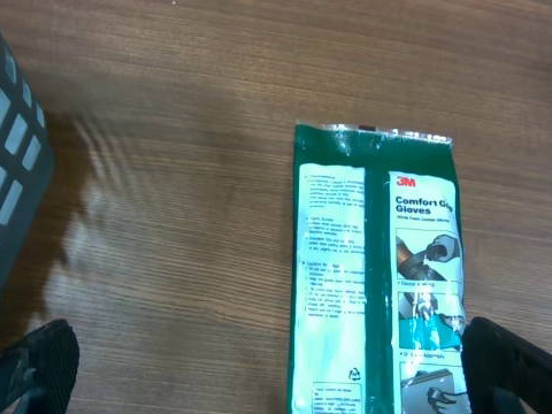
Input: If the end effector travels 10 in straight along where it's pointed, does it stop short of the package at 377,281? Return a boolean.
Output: False
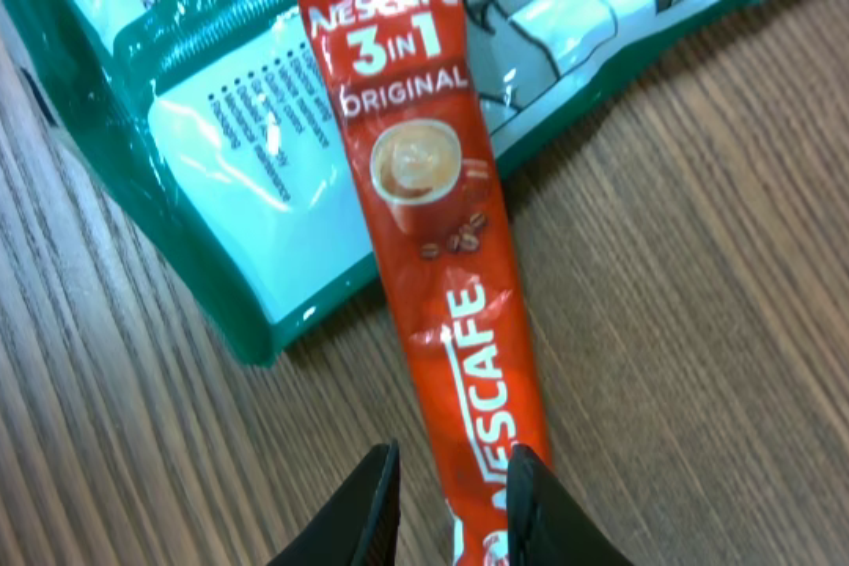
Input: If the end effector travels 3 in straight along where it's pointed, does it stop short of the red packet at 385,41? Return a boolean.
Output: False
